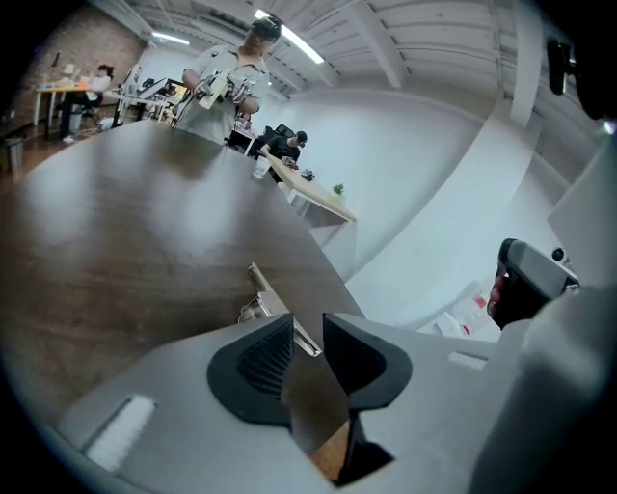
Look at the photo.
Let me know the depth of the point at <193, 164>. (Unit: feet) approximately 1.3 ft
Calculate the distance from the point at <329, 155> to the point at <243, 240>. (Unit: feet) approximately 8.3 ft
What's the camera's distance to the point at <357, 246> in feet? approximately 5.7 ft
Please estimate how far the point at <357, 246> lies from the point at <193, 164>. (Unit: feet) approximately 5.6 ft
